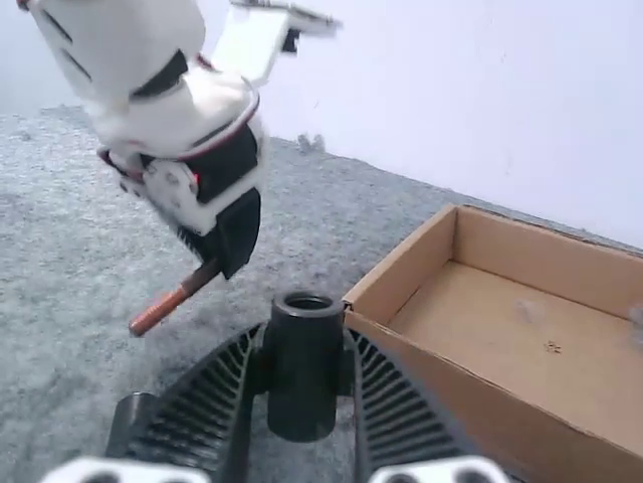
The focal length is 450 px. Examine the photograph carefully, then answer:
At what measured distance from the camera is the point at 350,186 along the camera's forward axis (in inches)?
17.02

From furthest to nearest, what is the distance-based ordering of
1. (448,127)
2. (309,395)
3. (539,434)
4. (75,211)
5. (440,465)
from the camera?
1. (448,127)
2. (75,211)
3. (539,434)
4. (309,395)
5. (440,465)

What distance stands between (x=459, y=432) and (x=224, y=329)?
0.175 metres

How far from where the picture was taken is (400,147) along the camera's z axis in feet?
1.524

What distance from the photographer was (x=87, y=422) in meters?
0.181

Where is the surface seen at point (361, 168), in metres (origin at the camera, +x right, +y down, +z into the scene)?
(0.032, -0.079, 0.482)

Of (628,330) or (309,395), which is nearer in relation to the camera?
(309,395)

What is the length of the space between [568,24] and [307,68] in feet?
0.835

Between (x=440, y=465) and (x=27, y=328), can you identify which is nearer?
(x=440, y=465)

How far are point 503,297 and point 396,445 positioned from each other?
0.245m

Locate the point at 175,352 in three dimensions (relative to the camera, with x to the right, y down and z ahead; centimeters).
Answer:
(-7.5, 5.3, 22.0)

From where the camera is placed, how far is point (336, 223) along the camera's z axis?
1.188ft

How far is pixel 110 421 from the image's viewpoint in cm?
18.3

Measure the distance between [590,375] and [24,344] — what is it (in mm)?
283

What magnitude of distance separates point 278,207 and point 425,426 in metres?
0.305

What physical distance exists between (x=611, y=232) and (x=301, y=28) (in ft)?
1.054

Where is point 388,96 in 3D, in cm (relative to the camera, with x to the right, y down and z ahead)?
(5.7, -14.6, 45.4)

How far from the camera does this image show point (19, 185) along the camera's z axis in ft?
1.170

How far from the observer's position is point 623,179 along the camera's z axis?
1.199 feet

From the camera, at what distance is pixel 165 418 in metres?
0.084

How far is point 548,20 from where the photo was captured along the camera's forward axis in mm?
358

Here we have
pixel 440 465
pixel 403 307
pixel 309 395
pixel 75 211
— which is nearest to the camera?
pixel 440 465

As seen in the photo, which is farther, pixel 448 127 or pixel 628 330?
pixel 448 127
